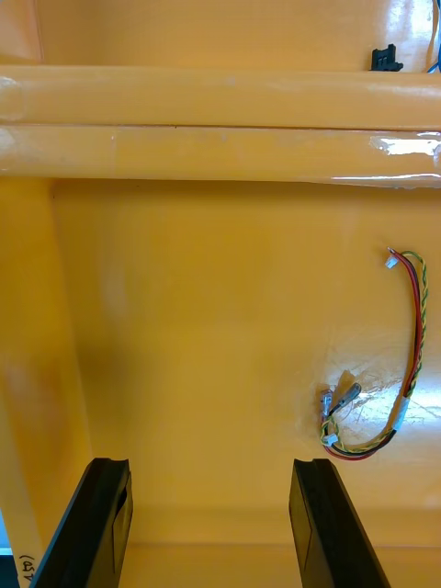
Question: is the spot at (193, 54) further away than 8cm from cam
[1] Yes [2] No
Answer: 1

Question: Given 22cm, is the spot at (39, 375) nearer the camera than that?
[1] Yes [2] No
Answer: 1

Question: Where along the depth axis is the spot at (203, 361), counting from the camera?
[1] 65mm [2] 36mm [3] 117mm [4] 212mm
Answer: 4

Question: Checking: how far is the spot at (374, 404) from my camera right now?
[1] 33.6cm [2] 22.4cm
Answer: 2

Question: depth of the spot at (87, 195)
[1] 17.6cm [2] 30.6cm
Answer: 1

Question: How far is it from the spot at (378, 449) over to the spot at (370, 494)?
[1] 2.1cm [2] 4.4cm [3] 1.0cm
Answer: 2

